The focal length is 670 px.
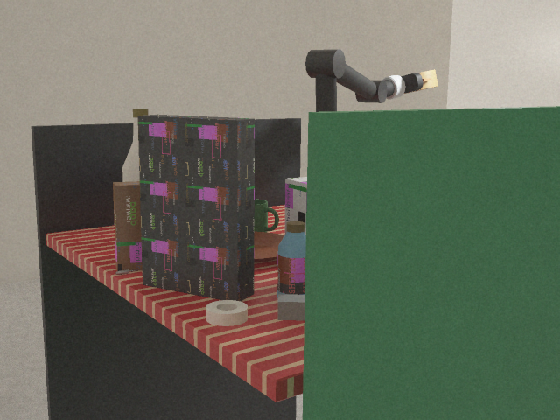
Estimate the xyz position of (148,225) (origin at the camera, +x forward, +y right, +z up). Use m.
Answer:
(1.162, -0.228, -0.026)

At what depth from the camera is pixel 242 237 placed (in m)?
1.093

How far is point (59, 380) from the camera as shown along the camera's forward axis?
1.665 meters

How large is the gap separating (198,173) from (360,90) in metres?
0.748

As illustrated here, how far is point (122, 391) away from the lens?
1.770 m

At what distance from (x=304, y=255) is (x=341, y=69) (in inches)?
22.04

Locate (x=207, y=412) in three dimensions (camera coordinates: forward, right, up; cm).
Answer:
(194.2, -20.9, -58.6)

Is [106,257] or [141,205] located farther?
[106,257]

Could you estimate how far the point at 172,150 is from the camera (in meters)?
1.111

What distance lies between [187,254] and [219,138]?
0.682ft

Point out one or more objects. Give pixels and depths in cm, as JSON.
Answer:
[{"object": "box", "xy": [198, 204], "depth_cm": 110.4}, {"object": "bottle", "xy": [292, 260], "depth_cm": 108.9}, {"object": "block", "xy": [290, 307], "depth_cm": 102.2}]

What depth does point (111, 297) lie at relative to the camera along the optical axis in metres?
1.709

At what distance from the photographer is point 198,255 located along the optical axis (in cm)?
112.2

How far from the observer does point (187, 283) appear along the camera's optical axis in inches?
44.95

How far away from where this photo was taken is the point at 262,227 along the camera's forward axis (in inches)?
61.12

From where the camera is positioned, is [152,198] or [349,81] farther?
[349,81]

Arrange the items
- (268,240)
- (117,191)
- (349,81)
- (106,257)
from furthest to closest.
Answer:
(349,81) → (268,240) → (106,257) → (117,191)

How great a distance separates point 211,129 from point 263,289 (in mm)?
299
